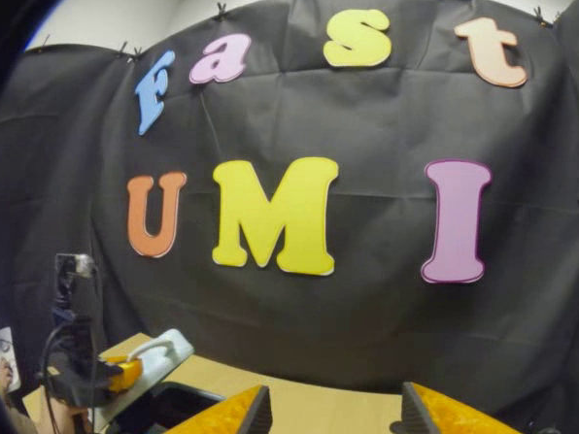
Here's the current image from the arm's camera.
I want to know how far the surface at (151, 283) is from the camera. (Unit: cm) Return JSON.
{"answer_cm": 110.1}
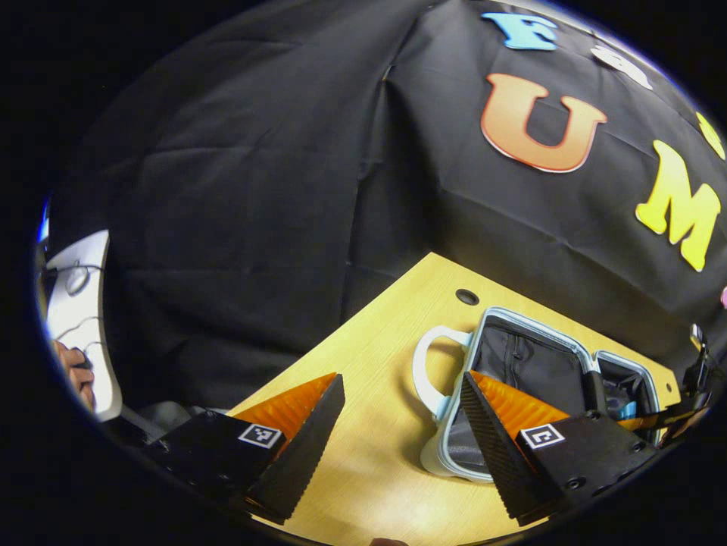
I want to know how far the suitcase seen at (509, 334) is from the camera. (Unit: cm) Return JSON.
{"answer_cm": 29.8}
